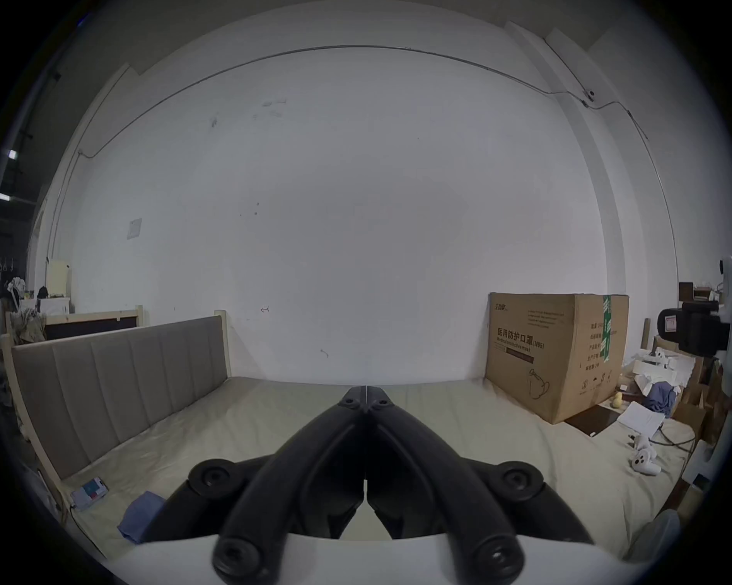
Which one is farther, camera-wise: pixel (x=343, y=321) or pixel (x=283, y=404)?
My answer is pixel (x=343, y=321).

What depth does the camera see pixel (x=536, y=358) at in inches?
The camera is 28.0 inches from pixel (x=536, y=358).

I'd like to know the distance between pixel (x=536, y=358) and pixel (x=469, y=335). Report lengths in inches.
It's about 17.9 inches.

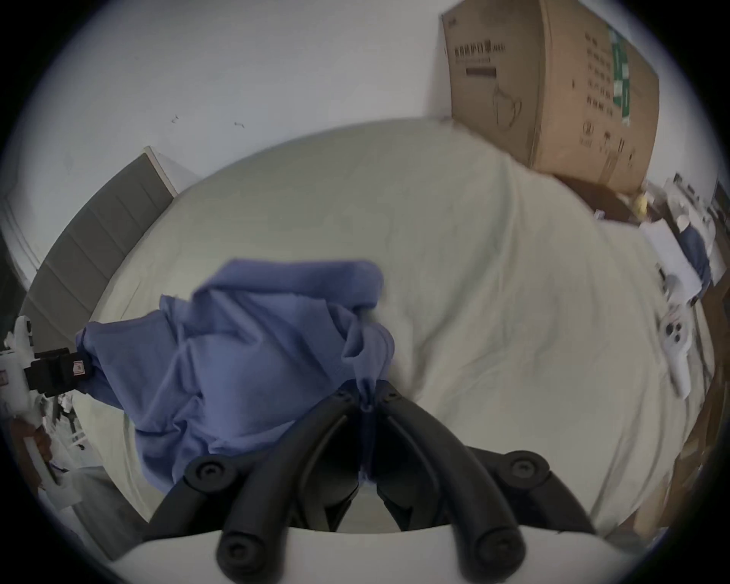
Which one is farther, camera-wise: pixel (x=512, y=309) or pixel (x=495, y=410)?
My answer is pixel (x=512, y=309).

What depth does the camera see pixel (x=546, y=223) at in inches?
The camera is 8.8 inches from pixel (x=546, y=223).

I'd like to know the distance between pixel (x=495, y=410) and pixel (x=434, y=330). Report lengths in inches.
It's about 3.3 inches.

